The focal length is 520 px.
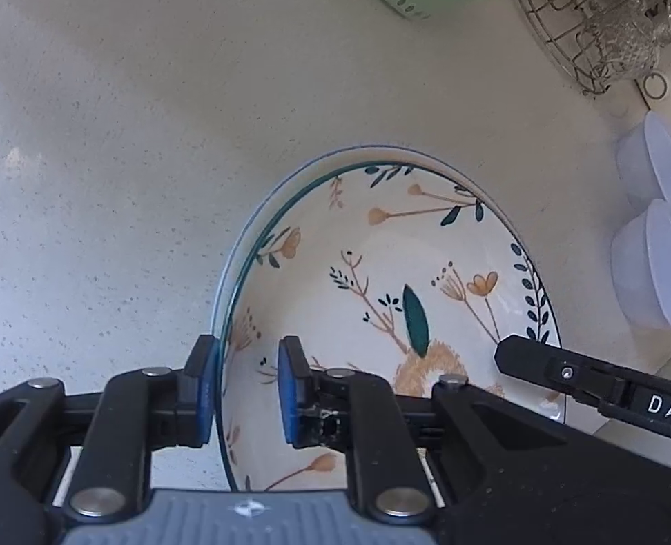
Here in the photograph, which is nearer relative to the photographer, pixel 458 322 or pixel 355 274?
pixel 355 274

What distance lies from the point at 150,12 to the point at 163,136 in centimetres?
7.1

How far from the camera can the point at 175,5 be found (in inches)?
9.28

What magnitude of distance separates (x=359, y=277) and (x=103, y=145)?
124mm

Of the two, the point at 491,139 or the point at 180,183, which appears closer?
the point at 180,183

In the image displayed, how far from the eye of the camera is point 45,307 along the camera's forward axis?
7.16 inches

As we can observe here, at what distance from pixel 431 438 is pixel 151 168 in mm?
175

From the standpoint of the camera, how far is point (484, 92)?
360 mm

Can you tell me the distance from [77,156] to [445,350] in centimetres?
18.3

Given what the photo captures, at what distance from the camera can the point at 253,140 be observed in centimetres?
24.7

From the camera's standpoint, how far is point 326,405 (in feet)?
0.334

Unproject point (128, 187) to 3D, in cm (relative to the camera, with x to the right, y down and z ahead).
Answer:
(-8.9, -3.6, 21.0)

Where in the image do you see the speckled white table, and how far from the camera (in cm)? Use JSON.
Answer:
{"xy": [46, 126], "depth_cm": 19.1}

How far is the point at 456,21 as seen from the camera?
0.365m

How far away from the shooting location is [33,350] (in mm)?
176

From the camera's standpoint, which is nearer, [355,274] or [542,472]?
[542,472]

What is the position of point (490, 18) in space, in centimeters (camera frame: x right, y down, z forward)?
(14.1, -21.4, 39.7)

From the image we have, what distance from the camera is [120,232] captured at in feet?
0.670
